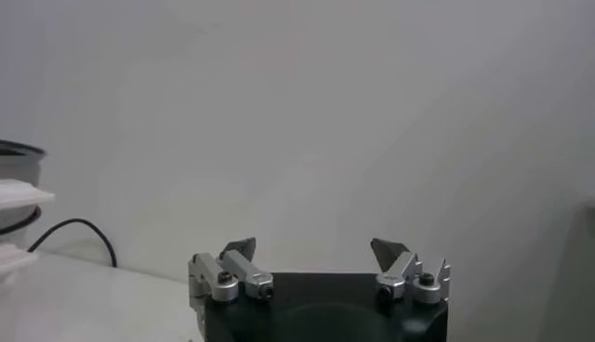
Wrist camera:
Are the camera and the surface at (94, 292) separated by more than 110 cm?
Nope.
Which of the surface at (384, 55) and the surface at (138, 41) is at the greater distance from the camera?
The surface at (138, 41).
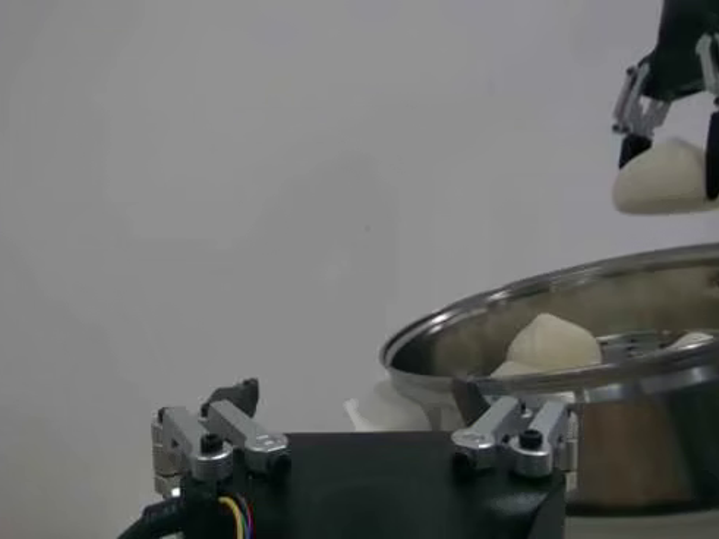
Are the camera and the surface at (136, 153) separated by more than 90 cm?
Nope.
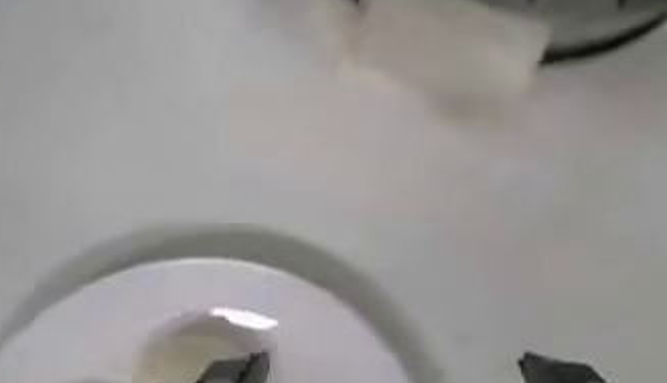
Are the camera and the surface at (23, 381) separated by more than 80 cm?
Nope.
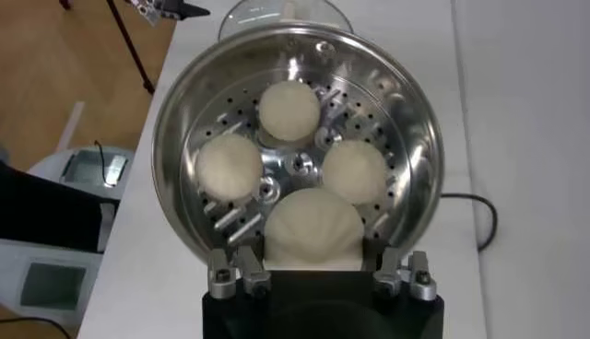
Are the camera and the surface at (54, 295) separated by more than 40 cm?
Yep.
